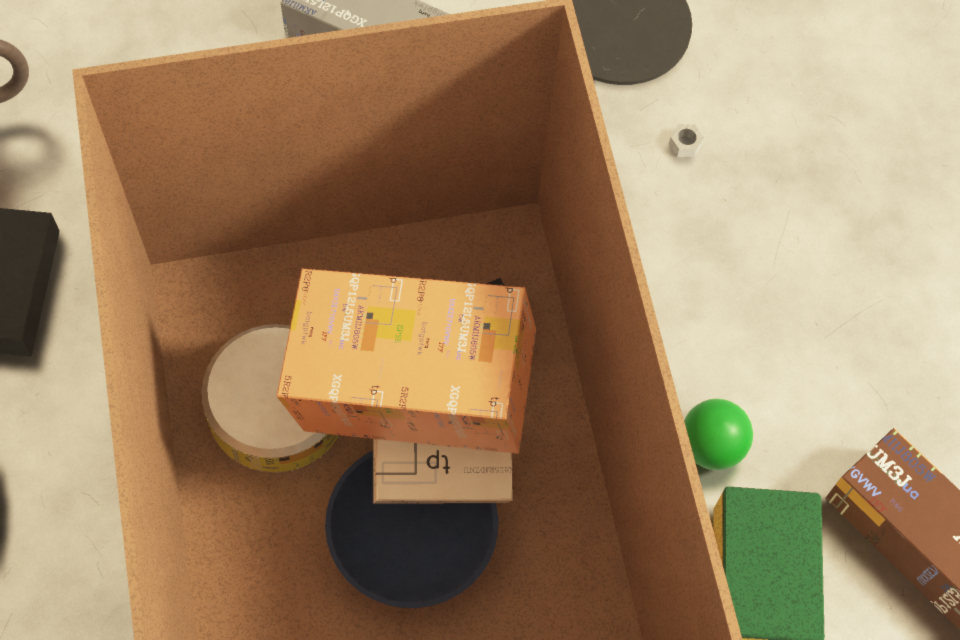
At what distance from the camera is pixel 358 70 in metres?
0.837

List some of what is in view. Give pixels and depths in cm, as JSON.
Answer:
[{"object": "nut", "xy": [689, 133], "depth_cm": 104.0}, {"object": "bowl", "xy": [406, 542], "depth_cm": 91.7}]

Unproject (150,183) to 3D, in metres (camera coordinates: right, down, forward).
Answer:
(-0.190, -0.079, 0.900)

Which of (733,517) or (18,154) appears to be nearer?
(733,517)

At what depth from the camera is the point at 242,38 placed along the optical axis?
41.94 inches

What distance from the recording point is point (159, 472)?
33.13 inches

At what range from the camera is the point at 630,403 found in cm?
82.1

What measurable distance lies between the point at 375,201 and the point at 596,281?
18.0 centimetres

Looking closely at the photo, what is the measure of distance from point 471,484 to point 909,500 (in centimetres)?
25.3

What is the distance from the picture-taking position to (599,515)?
93.1cm

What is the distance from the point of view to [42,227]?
97.2 centimetres

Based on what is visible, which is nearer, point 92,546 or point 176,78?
point 176,78

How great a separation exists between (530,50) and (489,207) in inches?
6.91

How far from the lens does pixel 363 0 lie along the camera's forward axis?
1.035 m

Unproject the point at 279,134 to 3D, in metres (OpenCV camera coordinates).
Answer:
(-0.113, -0.104, 0.879)

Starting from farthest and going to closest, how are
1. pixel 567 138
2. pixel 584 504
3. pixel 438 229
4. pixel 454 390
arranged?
1. pixel 438 229
2. pixel 584 504
3. pixel 567 138
4. pixel 454 390

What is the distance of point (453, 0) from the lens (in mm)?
1084

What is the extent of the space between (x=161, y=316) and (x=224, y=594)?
0.601 feet
